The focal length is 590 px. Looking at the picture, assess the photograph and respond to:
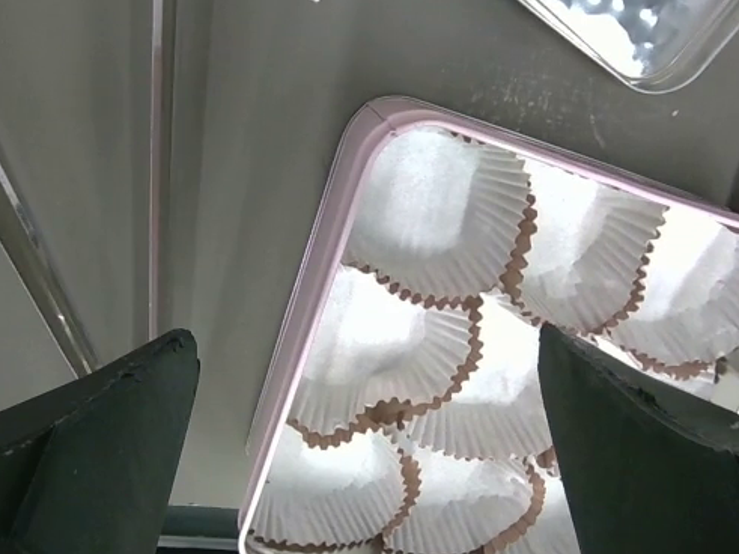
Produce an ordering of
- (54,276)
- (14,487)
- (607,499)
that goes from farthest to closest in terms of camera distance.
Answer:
(54,276) → (607,499) → (14,487)

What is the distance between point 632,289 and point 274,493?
6.44 inches

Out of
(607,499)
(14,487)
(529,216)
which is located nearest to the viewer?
(14,487)

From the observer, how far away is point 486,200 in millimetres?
208

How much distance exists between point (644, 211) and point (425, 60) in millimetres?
97

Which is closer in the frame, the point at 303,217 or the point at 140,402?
the point at 140,402

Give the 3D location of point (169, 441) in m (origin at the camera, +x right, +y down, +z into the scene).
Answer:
(-0.044, 0.036, 0.129)

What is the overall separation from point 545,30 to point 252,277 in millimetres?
145

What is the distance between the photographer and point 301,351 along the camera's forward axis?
18.8 cm

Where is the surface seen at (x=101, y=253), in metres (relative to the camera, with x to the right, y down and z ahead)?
(-0.103, -0.009, 0.223)

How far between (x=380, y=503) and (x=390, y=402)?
0.181 ft

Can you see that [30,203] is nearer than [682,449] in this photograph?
No

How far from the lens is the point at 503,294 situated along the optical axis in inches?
8.44

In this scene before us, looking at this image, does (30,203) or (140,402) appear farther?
(30,203)

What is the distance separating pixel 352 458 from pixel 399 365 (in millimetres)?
45

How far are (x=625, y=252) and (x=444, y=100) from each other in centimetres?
8.8

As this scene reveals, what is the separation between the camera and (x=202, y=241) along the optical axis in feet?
0.744

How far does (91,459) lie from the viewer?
0.094m

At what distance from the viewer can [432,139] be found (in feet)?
0.688

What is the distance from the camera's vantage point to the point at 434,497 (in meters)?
0.259

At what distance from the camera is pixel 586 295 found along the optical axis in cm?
22.9

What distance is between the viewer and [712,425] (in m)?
0.086

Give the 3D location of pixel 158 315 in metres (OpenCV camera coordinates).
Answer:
(-0.085, 0.015, 0.236)
